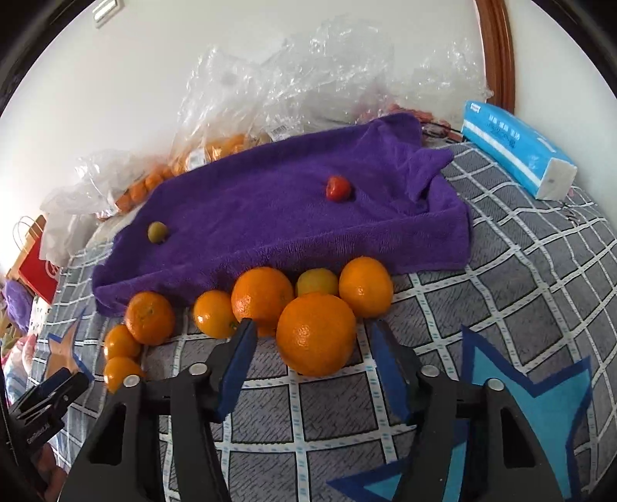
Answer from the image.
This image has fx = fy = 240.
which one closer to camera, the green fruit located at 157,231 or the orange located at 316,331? The orange.
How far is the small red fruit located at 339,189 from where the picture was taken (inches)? Around 7.9 inches.
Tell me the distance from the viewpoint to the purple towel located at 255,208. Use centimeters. Around 23.4 centimeters.
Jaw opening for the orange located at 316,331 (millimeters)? Around 38 millimeters.
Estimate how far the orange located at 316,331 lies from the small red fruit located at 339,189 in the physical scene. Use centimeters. Around 13.7 centimeters.
